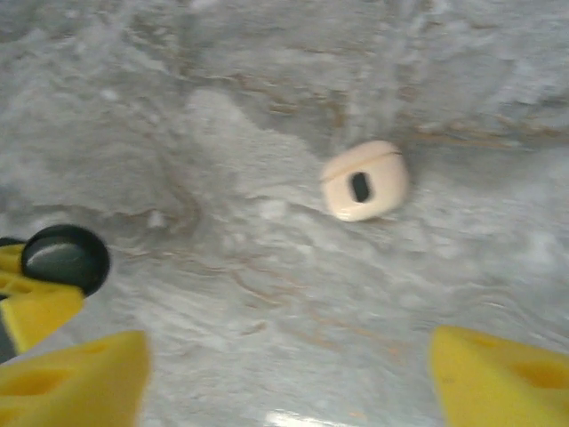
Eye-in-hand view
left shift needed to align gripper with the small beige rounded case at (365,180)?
Nope.

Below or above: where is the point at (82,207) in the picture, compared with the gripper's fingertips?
Above.

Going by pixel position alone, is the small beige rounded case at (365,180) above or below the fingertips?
Above.

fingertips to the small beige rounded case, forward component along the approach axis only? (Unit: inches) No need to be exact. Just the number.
5

